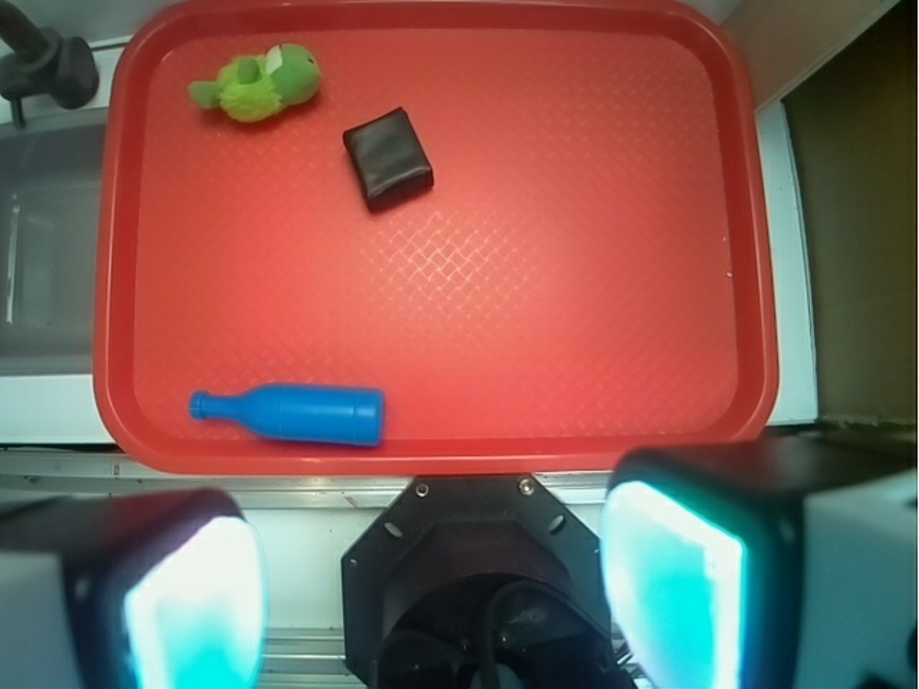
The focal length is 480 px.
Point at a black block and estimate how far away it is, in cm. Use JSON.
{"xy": [388, 155], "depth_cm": 29.0}
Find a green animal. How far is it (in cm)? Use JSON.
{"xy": [260, 83], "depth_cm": 28.9}
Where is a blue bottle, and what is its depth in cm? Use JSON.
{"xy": [296, 414], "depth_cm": 27.4}
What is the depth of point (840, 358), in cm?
30.7
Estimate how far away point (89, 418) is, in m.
0.300
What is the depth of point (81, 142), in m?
0.310
